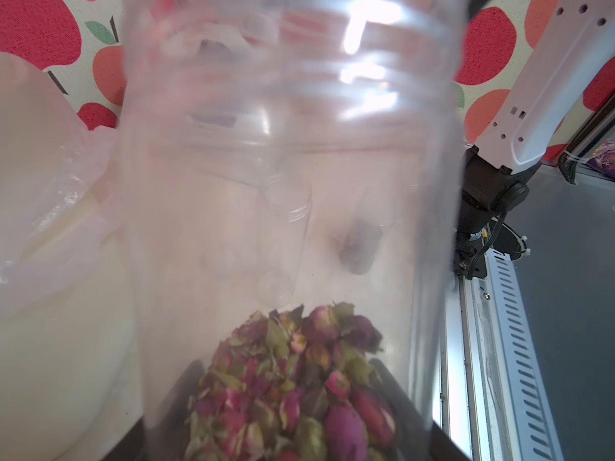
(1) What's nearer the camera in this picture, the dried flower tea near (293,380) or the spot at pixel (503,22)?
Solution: The dried flower tea near (293,380), I think.
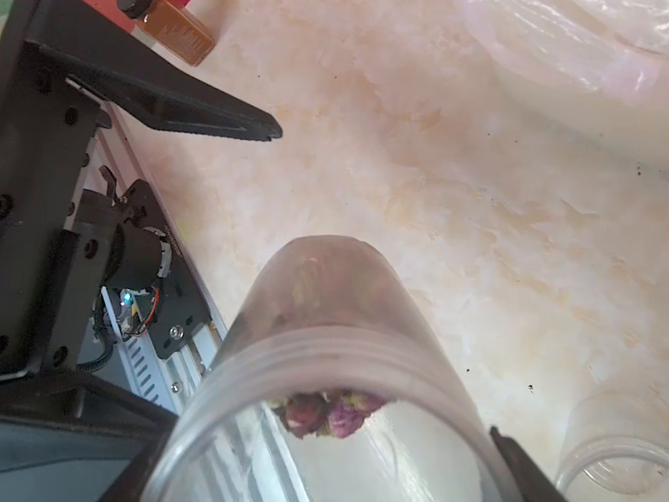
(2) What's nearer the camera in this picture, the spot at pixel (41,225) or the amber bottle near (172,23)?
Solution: The spot at pixel (41,225), I think.
